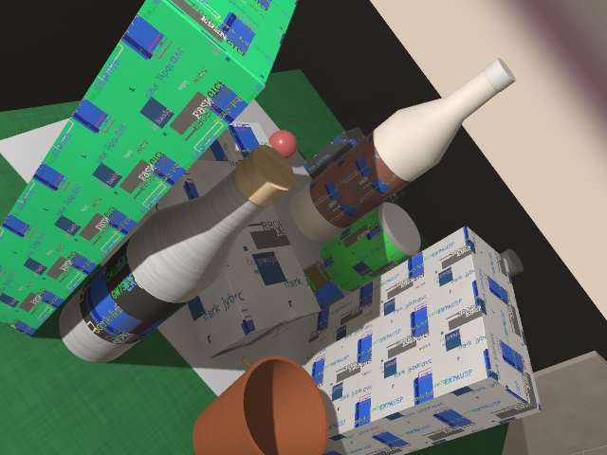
further back: the surface at <90, 415> or the can at pixel <371, 246> - the can at pixel <371, 246>
sensor-to-bottle at pixel <170, 260> distance - 12.3 in
the battery at pixel <322, 285>/the surface at <303, 312> farther from lens - the battery at pixel <322, 285>
far object the surface at <342, 304> vs the surface at <91, 131> - the surface at <342, 304>
estimated depth of the surface at <155, 146> - 9.6 in
